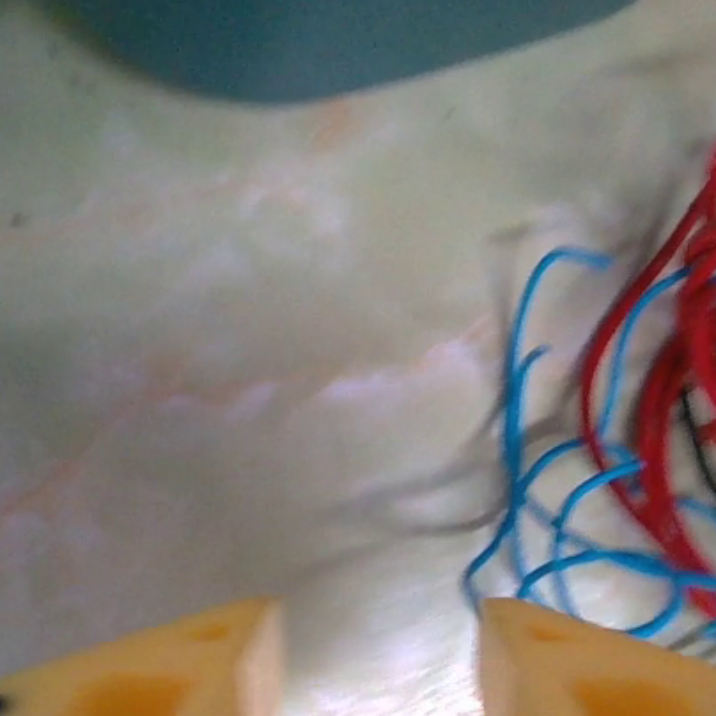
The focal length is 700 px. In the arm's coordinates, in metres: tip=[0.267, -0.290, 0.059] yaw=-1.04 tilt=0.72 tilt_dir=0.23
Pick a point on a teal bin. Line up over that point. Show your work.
Teal bin: pixel (257, 25)
Spot straight below the gripper: (324, 559)
Offset right in the image ≈ -0.020 m
Offset up in the image ≈ 0.079 m
Image right, in the arm's axes = (cos(yaw), sin(yaw)) = (cos(-1.04), sin(-1.04)) = (0.506, -0.862)
Image up, in the arm's axes = (-sin(yaw), cos(yaw)) = (0.862, 0.506)
Move = offset right · image right + offset up · image up = -0.020 · (0.506, -0.862) + 0.079 · (0.862, 0.506) = (0.058, 0.057) m
Goal = tip + move = (0.267, -0.290) + (0.058, 0.057) = (0.325, -0.233) m
Length of the move = √(0.058² + 0.057²) = 0.081 m
Lined up to begin with (within 0.02 m)? 0.081 ≥ 0.02, so no
